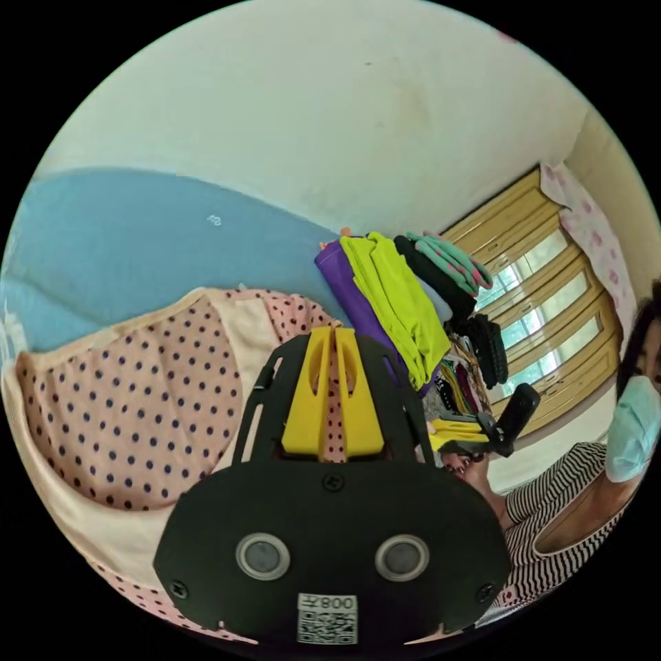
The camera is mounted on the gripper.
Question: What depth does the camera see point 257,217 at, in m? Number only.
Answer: 0.378

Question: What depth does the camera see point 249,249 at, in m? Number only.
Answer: 0.322

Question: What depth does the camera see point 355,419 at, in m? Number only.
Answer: 0.070

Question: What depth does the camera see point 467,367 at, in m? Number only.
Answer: 0.532

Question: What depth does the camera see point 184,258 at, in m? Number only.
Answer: 0.210

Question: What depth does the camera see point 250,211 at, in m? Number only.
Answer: 0.368

